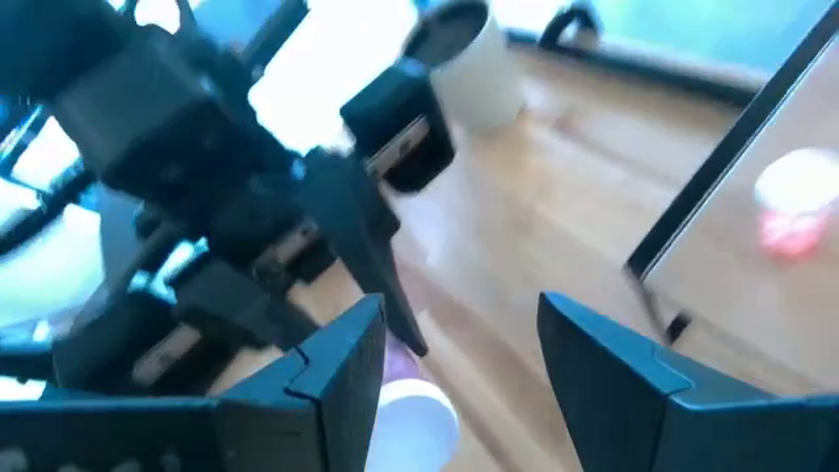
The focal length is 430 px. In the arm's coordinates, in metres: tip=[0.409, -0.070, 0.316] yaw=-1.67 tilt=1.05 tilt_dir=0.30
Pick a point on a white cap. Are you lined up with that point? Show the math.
White cap: at (796, 188)
Spot straight below the gripper: (668, 439)
Error right in the image ≈ 0.100 m
Error up in the image ≈ 0.069 m
Image right, in the arm's axes = (cos(yaw), sin(yaw)) = (cos(-1.67), sin(-1.67)) = (-0.099, -0.995)
Image up, in the arm's axes = (-sin(yaw), cos(yaw)) = (0.995, -0.099)
Move = error right * image right + error up * image up = 0.100 * (-0.099, -0.995) + 0.069 * (0.995, -0.099) = (0.059, -0.106) m
Goal = tip + move = (0.409, -0.070) + (0.059, -0.106) = (0.468, -0.176) m
Distance to move = sqrt(0.059^2 + (-0.106)^2) = 0.121 m
Lined up (within 0.02 m)? 0.121 >= 0.02, so no
